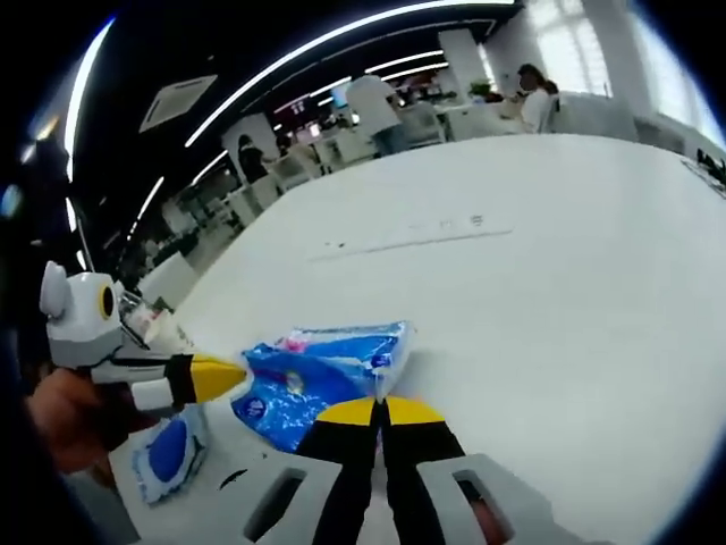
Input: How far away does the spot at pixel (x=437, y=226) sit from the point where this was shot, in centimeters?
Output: The spot at pixel (x=437, y=226) lies at roughly 31.4 centimeters from the camera.
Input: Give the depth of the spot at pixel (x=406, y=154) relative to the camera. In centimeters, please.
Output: The distance from the camera to the spot at pixel (x=406, y=154) is 71.4 centimeters.
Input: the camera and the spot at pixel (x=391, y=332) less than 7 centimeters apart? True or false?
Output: False.
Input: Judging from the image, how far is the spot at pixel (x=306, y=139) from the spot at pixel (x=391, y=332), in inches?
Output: The spot at pixel (x=306, y=139) and the spot at pixel (x=391, y=332) are 139.3 inches apart.
